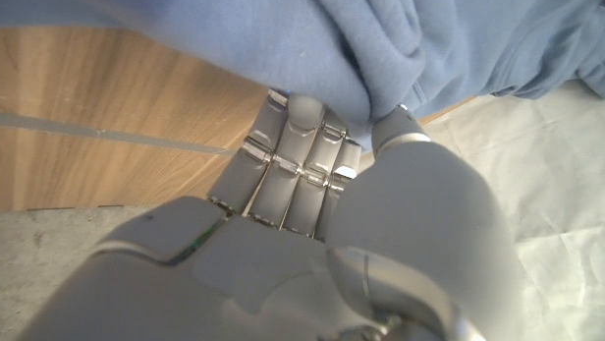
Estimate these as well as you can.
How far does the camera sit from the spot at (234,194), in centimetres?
It's about 9.4 cm away.
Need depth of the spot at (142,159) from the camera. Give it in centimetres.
Approximately 28.0 cm.
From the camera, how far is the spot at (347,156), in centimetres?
It's about 11.9 cm away.
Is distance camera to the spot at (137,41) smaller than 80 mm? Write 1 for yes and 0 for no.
0
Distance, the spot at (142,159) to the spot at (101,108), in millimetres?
Around 97 mm.
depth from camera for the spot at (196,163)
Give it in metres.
Estimated at 0.326 m.
